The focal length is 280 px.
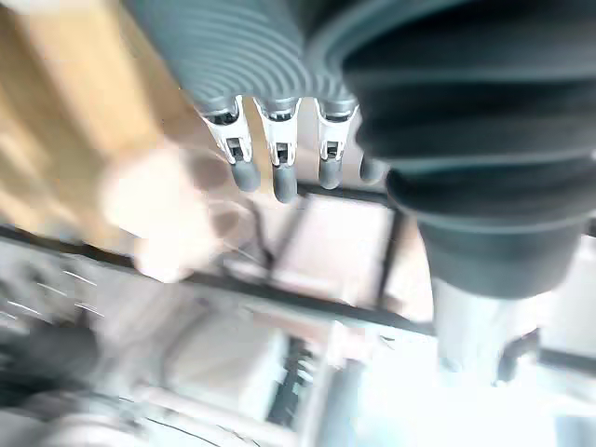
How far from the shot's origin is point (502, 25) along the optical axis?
4.1 cm

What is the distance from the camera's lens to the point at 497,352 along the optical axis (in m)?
0.089

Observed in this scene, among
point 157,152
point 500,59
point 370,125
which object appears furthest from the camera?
point 157,152

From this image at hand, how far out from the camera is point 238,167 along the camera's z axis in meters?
0.157

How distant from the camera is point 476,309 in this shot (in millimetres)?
77

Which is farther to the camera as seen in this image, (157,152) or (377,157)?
(157,152)

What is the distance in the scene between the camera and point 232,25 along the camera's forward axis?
2.43 inches

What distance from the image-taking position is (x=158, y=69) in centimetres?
32.8

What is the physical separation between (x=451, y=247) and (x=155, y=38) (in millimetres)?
89

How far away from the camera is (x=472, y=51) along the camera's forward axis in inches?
1.76

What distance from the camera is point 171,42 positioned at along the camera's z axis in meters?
0.070

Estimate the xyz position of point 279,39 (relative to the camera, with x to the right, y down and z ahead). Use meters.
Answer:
(-0.006, -0.043, 0.062)

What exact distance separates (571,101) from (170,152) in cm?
36.6

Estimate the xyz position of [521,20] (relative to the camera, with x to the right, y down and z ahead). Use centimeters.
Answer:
(3.2, -3.1, 4.1)

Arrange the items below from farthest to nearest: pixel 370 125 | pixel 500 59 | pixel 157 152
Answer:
pixel 157 152 > pixel 370 125 > pixel 500 59

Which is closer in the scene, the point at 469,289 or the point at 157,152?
the point at 469,289

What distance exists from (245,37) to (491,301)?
8.6cm

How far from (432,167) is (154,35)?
0.076 m

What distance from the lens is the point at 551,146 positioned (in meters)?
0.045

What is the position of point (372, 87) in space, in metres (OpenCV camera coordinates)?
(0.014, -0.031, 0.061)

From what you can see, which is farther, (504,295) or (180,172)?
(180,172)

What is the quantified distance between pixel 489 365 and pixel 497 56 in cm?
9.8
